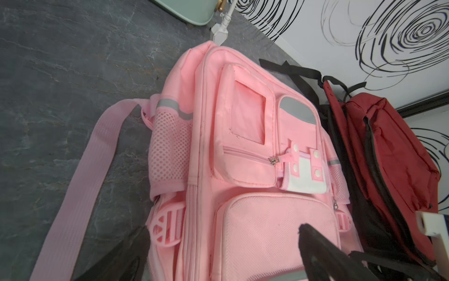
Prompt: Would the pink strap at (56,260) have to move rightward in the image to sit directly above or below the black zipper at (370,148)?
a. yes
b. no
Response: a

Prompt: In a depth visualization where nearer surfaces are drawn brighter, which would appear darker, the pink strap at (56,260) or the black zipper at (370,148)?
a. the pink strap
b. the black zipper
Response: b

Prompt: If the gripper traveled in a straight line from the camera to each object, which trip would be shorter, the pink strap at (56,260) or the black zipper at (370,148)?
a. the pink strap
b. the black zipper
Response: a

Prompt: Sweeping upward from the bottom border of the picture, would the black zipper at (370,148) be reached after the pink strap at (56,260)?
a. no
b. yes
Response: b

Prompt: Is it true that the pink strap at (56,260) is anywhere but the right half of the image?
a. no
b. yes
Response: b

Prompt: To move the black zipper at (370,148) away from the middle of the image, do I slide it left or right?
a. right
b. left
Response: a

